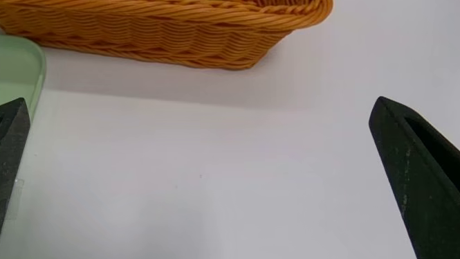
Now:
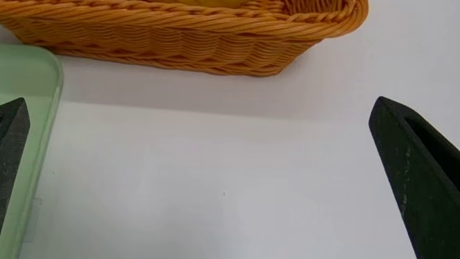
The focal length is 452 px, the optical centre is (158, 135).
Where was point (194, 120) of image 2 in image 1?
[172, 109]
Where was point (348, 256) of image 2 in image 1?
[316, 232]
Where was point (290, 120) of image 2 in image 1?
[262, 110]
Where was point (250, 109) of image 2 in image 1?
[224, 99]
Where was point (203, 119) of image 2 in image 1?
[180, 108]
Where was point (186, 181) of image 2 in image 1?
[164, 163]
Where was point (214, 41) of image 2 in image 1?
[192, 33]
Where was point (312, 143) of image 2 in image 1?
[283, 130]
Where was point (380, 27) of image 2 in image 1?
[345, 28]
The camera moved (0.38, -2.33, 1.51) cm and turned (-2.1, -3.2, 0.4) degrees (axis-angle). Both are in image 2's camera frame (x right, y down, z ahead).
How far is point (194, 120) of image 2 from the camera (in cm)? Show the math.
Same point in image 1: (172, 109)
Lens distortion: small
Corrected for the turn = (172, 109) rotated by (2.1, 3.2, -0.4) degrees = (197, 92)
Parallax in y = 92 − 120 = -28 px
Pixels from centre = 92 − 135 = -43 px
Depth = (focal length × move down − pixels from centre × move ahead) / parallax = (452 × (-2.33) − (-43) × 1.51) / (-28) = (-1053.16 − (-64.93)) / (-28) = -988.23 / (-28) = 35.3 cm
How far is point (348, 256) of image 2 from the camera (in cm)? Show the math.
Same point in image 1: (316, 232)
Lens distortion: small
Corrected for the turn = (316, 232) rotated by (2.1, 3.2, -0.4) degrees = (344, 215)
Parallax in y = 215 − 256 = -41 px
Pixels from centre = 215 − 135 = 80 px
Depth = (focal length × move down − pixels from centre × move ahead) / parallax = (452 × (-2.33) − 80 × 1.51) / (-41) = (-1053.16 − 120.8) / (-41) = -1173.96 / (-41) = 28.6 cm
